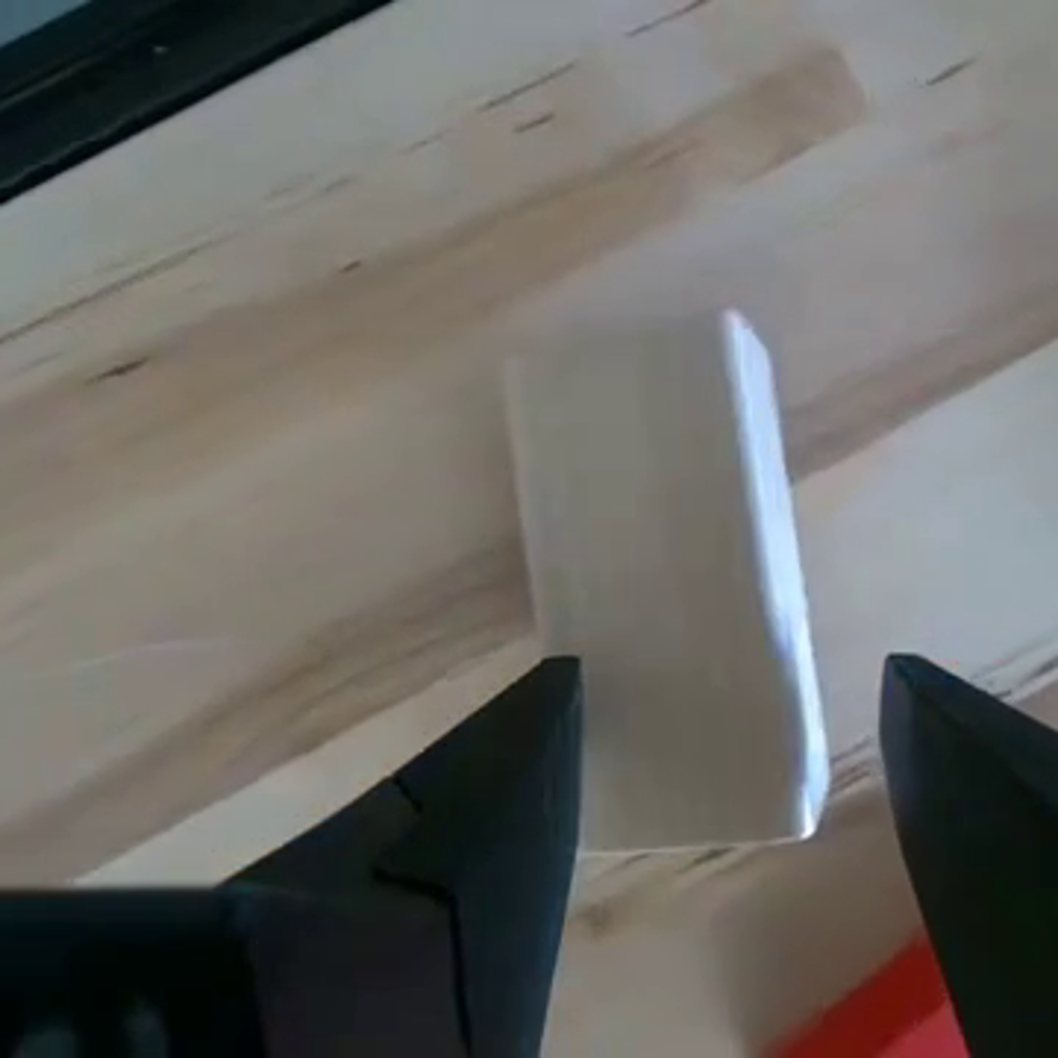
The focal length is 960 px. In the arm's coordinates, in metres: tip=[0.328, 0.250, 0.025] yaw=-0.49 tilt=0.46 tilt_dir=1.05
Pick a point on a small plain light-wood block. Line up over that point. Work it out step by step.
Small plain light-wood block: pixel (665, 574)
Where the gripper would land: (741, 689)
Offset right in the picture ≈ -0.009 m
Offset up in the picture ≈ 0.015 m
Picture right, in the arm's axes = (cos(yaw), sin(yaw)) = (cos(-0.49), sin(-0.49)) = (0.882, -0.471)
Picture up, in the arm's axes = (-sin(yaw), cos(yaw)) = (0.471, 0.882)
Move = offset right × picture right + offset up × picture up = -0.009 × (0.882, -0.471) + 0.015 × (0.471, 0.882) = (-0.001, 0.017) m
New position = tip + move = (0.328, 0.250) + (-0.001, 0.017) = (0.327, 0.267) m
Length of the move = √((-0.001)² + 0.017²) = 0.017 m
Lined up already (within 0.02 m)? 0.017 < 0.02, so yes
